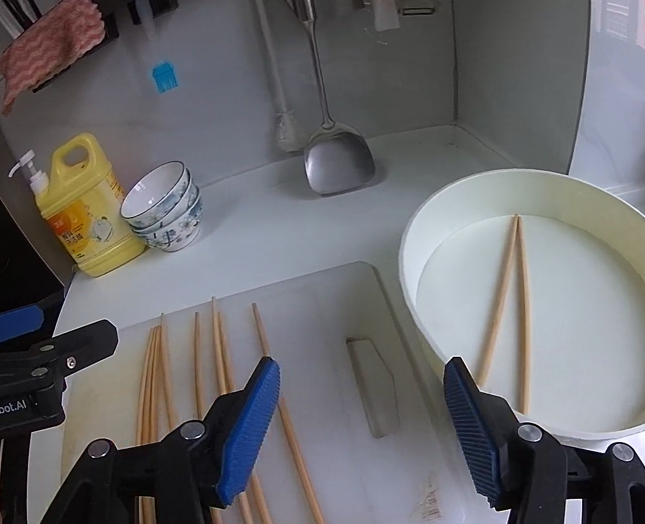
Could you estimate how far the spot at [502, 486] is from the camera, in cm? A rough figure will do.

The depth is 5 centimeters.

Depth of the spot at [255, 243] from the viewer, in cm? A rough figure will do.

About 44 centimeters from the camera.

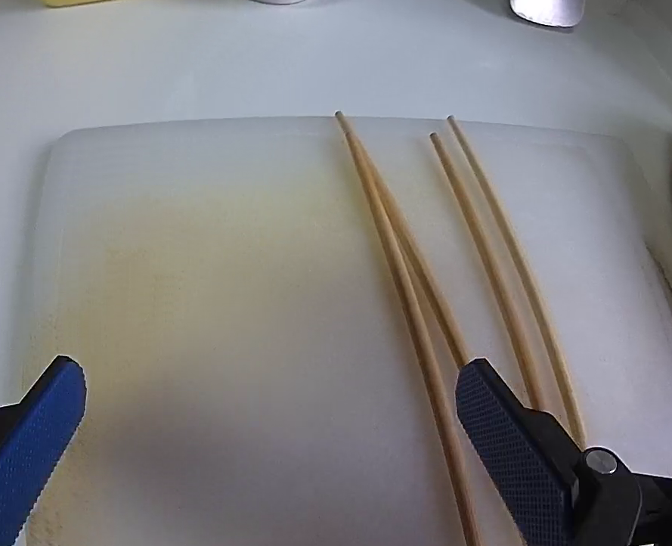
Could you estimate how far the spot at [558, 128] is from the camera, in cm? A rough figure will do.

The depth is 29 centimeters.

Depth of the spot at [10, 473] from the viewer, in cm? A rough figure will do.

About 6 centimeters from the camera.

